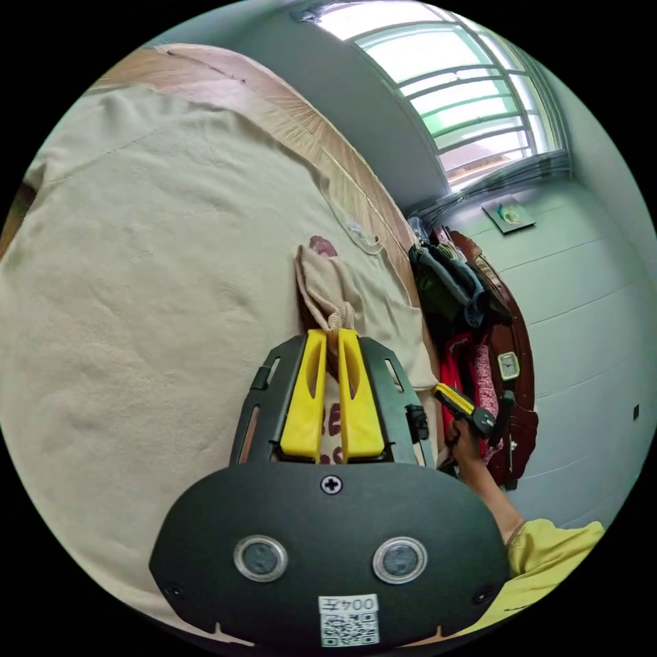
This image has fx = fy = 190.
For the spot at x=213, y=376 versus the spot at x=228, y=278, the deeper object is the spot at x=228, y=278.
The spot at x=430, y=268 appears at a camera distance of 76.6 cm.
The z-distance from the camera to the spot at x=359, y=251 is 37.8 cm.
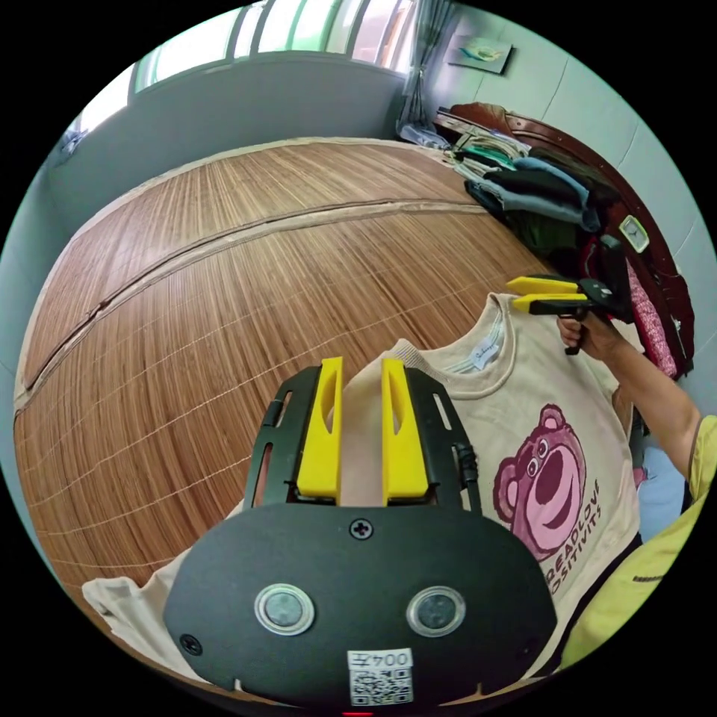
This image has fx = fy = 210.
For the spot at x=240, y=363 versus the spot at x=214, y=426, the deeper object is the spot at x=240, y=363.
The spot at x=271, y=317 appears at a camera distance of 22.1 cm.
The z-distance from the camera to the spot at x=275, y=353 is 20.6 cm.
